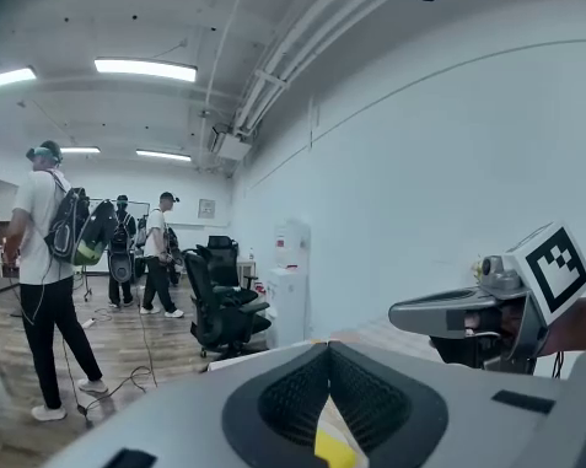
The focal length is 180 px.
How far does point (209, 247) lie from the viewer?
2289 mm

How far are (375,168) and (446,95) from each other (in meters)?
0.62

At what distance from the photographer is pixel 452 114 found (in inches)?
25.94

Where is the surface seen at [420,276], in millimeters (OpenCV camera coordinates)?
(646, 215, 787)

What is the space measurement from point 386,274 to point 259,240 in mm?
2154

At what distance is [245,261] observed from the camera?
3.02 m

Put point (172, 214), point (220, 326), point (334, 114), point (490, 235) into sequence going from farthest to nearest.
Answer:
point (172, 214)
point (334, 114)
point (220, 326)
point (490, 235)

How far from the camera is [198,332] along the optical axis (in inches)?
46.35

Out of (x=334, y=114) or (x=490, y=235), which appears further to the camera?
(x=334, y=114)

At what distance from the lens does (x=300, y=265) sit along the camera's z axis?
64.08 inches

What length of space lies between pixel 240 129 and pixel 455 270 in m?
3.11

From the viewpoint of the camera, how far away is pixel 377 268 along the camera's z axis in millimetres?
1030

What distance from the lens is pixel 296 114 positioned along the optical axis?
7.037 feet

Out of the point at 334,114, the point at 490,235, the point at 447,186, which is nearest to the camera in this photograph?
the point at 490,235

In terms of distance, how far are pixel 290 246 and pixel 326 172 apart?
0.71 m

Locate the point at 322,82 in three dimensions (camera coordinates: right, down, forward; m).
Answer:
(0.265, -1.664, 1.718)

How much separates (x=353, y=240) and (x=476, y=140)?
92.9cm

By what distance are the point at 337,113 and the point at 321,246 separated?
3.913 ft

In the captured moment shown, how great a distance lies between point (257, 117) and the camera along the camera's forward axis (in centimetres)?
226.6

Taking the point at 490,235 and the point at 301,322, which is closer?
the point at 490,235

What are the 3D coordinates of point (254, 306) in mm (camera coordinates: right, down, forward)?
(-283, 516, 1274)

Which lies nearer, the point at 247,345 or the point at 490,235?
the point at 490,235

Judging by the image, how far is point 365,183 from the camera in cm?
116.3
